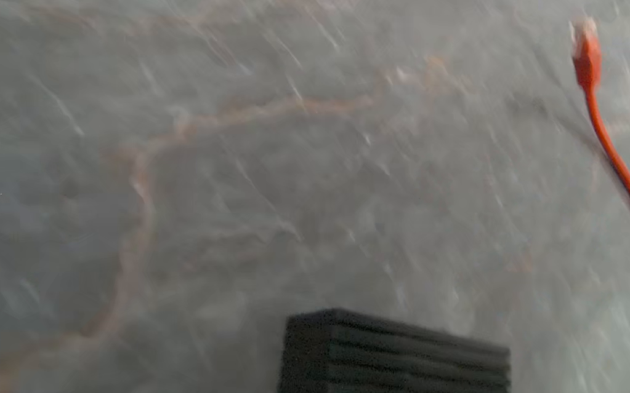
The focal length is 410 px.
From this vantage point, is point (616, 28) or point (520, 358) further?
point (616, 28)

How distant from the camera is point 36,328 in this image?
98 millimetres

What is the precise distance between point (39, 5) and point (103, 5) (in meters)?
0.015

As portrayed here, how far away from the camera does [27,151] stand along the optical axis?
0.107 meters

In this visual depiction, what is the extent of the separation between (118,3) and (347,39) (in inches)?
3.24

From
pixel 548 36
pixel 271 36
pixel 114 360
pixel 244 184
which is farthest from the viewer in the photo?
pixel 548 36

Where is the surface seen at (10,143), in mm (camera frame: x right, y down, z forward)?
(-70, -11, 106)

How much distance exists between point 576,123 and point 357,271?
7.82 inches

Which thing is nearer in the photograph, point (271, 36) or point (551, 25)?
point (271, 36)

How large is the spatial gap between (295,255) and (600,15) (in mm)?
353

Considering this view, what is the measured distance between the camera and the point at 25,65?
113mm

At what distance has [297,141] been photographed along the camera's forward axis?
0.145 metres

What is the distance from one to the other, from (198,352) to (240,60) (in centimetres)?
8.7

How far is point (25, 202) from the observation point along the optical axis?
0.104 metres

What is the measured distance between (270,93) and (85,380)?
92 millimetres

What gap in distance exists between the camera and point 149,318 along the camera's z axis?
0.108 metres

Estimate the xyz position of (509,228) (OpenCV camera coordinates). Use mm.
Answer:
(93, 14, 187)

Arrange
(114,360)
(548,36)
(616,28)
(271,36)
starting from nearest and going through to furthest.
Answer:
(114,360), (271,36), (548,36), (616,28)

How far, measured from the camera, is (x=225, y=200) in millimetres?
127

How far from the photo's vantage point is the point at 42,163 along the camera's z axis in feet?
0.355

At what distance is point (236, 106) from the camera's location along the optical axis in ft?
0.451

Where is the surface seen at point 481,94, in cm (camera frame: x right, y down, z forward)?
(8.7, -4.9, 20.6)

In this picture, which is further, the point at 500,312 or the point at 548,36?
the point at 548,36
